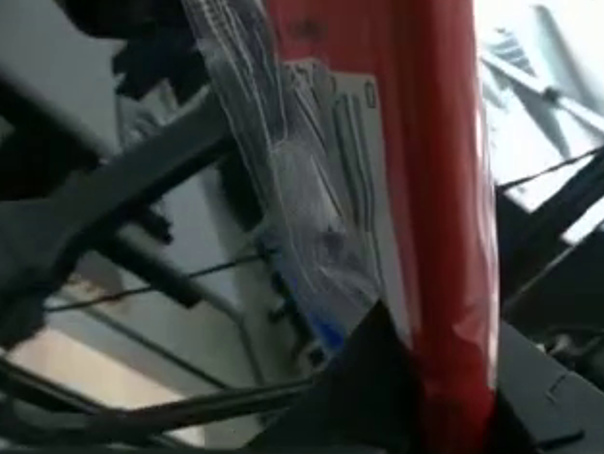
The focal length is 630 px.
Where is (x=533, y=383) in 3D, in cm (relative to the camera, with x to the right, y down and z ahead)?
(2.6, 1.8, 6.9)

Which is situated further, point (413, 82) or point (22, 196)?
point (22, 196)

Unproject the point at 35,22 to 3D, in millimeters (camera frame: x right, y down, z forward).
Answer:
(-384, -298, 940)

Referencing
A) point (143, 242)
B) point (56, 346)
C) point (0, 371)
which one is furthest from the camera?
point (143, 242)

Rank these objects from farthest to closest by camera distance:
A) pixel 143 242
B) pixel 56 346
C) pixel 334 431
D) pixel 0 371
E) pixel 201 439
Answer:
pixel 143 242, pixel 201 439, pixel 56 346, pixel 0 371, pixel 334 431

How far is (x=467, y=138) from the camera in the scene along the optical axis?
0.068 meters

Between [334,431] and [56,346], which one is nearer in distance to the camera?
[334,431]

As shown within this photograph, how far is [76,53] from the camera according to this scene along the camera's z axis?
39.30 inches

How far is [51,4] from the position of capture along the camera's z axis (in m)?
1.063

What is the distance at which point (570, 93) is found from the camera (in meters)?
3.689

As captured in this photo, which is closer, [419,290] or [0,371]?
[419,290]

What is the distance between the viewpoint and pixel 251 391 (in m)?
0.639

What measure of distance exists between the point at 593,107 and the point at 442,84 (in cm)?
396.4

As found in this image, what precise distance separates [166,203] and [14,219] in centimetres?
56.1

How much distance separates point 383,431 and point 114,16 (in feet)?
0.973

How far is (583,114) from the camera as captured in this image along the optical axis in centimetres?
351.1

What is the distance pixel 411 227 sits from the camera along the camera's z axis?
71 millimetres

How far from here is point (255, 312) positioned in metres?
3.703

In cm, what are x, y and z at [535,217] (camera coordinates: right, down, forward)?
(24.2, -1.0, 62.7)

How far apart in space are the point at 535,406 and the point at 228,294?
3.261ft

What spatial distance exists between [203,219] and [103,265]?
311 mm

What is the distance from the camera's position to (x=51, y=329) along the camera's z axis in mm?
705

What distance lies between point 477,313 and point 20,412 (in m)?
0.574
